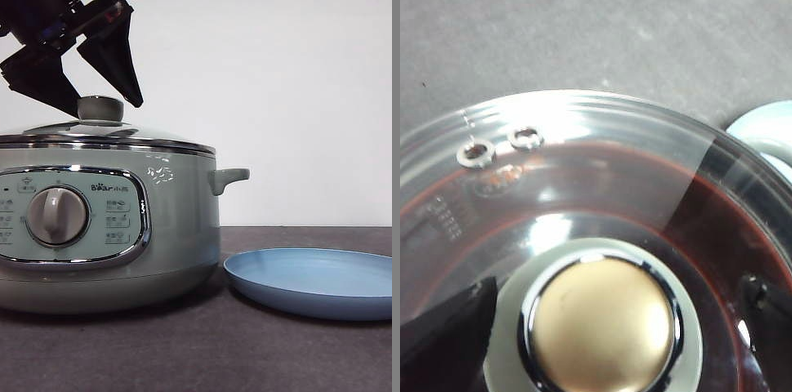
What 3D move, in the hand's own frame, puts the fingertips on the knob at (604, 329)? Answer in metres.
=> 0.004 m to the left; 0.002 m down; 0.017 m back
